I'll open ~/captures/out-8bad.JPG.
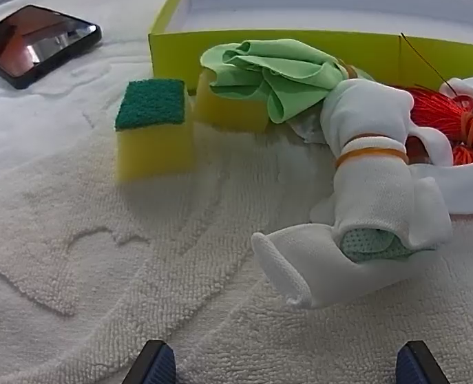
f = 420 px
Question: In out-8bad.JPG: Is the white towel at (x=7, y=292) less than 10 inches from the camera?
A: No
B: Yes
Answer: B

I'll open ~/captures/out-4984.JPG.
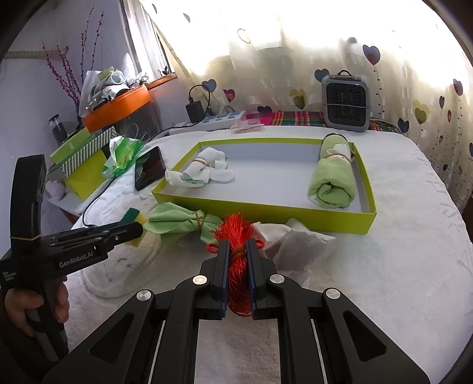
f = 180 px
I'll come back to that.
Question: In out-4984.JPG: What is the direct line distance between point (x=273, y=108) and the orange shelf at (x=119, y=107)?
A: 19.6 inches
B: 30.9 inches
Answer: A

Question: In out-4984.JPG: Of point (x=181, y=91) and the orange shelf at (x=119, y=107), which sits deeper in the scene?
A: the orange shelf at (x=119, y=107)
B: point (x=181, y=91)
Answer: B

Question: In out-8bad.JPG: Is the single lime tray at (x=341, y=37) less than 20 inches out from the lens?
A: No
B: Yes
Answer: B

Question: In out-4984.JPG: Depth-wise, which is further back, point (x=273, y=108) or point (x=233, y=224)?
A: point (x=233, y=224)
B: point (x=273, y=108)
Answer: B

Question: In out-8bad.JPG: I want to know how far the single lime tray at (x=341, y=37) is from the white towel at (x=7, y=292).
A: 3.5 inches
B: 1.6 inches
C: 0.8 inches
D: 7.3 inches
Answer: D

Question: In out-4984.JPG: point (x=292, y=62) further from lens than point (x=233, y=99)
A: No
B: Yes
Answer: A

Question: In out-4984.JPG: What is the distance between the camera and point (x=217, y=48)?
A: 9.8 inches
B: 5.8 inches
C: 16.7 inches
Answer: C

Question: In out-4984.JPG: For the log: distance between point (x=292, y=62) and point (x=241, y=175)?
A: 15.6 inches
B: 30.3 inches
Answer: A

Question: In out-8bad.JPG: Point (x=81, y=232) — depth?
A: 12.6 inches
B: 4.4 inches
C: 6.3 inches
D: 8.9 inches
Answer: C

